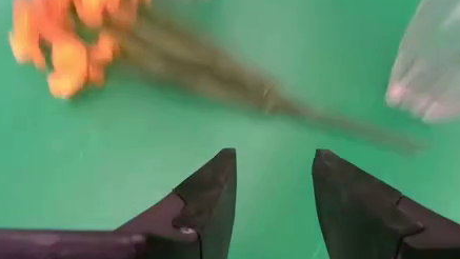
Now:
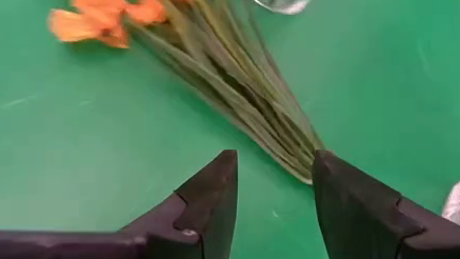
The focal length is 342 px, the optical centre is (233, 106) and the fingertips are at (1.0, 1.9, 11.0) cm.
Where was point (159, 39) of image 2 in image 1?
[127, 68]
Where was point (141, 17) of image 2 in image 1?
[104, 55]
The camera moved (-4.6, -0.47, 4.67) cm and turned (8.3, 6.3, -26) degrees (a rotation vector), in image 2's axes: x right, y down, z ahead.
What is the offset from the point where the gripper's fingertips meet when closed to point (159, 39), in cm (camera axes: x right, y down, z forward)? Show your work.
In image 1: (127, 68)
Lens distortion: small
With the camera's turn undone = (127, 68) rotated by (-8.3, -6.3, 26) degrees = (105, 64)
Disparity in x = 105 - 159 = -54 px
Pixels from centre = 105 - 233 = -128 px
Depth = (focal length × move right - pixels from centre × move ahead) / disparity = (342 × (-4.6) - (-128) × 4.67) / (-54) = (-1573.2 - (-597.76)) / (-54) = -975.44 / (-54) = 18.1 cm
Right of the camera = (x - centre x) × depth / focal length = (159 - 233) × 18.1 / 342 = -3.9 cm
Down from the camera = (y - centre y) × depth / focal length = (39 - 106) × 18.1 / 342 = -3.5 cm
Offset = (right, down, depth) - fingertips = (-3.9, -3.5, 18.1) - (1.0, 1.9, 11.0) = (-4.9, -5.4, 7.1) cm
If I closed now, would that point be between the fingertips? no
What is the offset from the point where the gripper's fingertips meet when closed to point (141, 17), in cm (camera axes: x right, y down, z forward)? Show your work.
In image 1: (104, 55)
Lens distortion: small
With the camera's turn undone = (104, 55) rotated by (-8.3, -6.3, 26) degrees = (90, 41)
Disparity in x = 90 - 141 = -51 px
Pixels from centre = 90 - 233 = -143 px
Depth = (focal length × move right - pixels from centre × move ahead) / disparity = (342 × (-4.6) - (-143) × 4.67) / (-51) = (-1573.2 - (-667.81)) / (-51) = -905.39 / (-51) = 17.8 cm
Right of the camera = (x - centre x) × depth / focal length = (141 - 233) × 17.8 / 342 = -4.8 cm
Down from the camera = (y - centre y) × depth / focal length = (17 - 106) × 17.8 / 342 = -4.6 cm
Offset = (right, down, depth) - fingertips = (-4.8, -4.6, 17.8) - (1.0, 1.9, 11.0) = (-5.8, -6.5, 6.8) cm
If I closed now, would that point be between the fingertips? no
